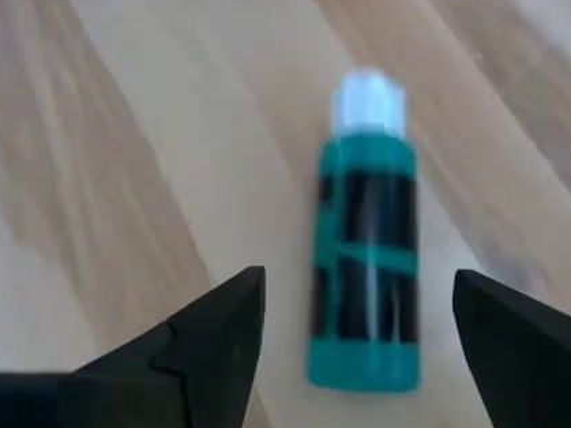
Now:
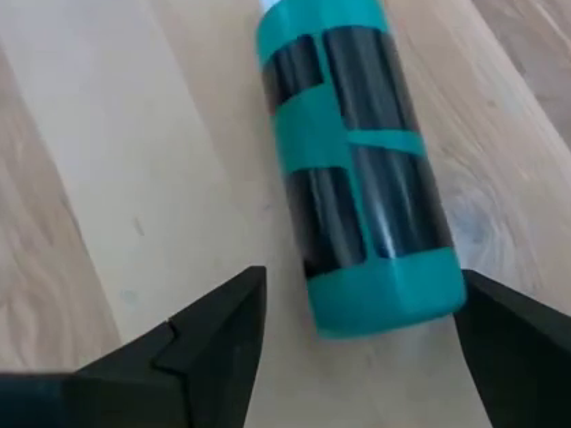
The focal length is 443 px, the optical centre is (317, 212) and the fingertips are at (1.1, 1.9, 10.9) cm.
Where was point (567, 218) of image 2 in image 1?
out of view
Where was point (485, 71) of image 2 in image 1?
[517, 155]
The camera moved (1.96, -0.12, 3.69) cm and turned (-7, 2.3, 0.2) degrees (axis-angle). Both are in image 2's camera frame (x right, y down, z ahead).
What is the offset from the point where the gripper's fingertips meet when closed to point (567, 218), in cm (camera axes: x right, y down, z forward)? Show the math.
In image 1: out of view, so can't triangulate
Estimated depth ≈ 11.6 cm
Right of the camera = (x - centre x) × depth / focal length = (567 - 317) × 11.6 / 443 = 6.5 cm
Down from the camera = (y - centre y) × depth / focal length = (218 - 212) × 11.6 / 443 = 0.2 cm
From the fingertips = (right, down, depth) - fingertips = (6.5, 0.2, 11.6) - (1.1, 1.9, 10.9) = (5.4, -1.7, 0.7) cm
If I closed now, would that point be between the fingertips? no
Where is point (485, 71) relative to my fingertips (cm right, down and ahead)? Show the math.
In image 1: (517, 155)
Lens distortion: small
Without the rotation = (517, 155) rotated by (7, -2.3, -0.2) degrees = (500, 100)
Shift in y = 100 - 71 = 29 px
Pixels from centre = 100 - 212 = -112 px
Depth = (focal length × move down - pixels from centre × move ahead) / shift = (443 × (-0.12) - (-112) × 3.69) / 29 = (-53.16 - (-413.28)) / 29 = 360.12 / 29 = 12.4 cm
Right of the camera = (x - centre x) × depth / focal length = (485 - 317) × 12.4 / 443 = 4.7 cm
Down from the camera = (y - centre y) × depth / focal length = (71 - 212) × 12.4 / 443 = -3.9 cm
From the fingertips = (right, down, depth) - fingertips = (4.7, -3.9, 12.4) - (1.1, 1.9, 10.9) = (3.6, -5.8, 1.5) cm
If I closed now, would that point be between the fingertips? no
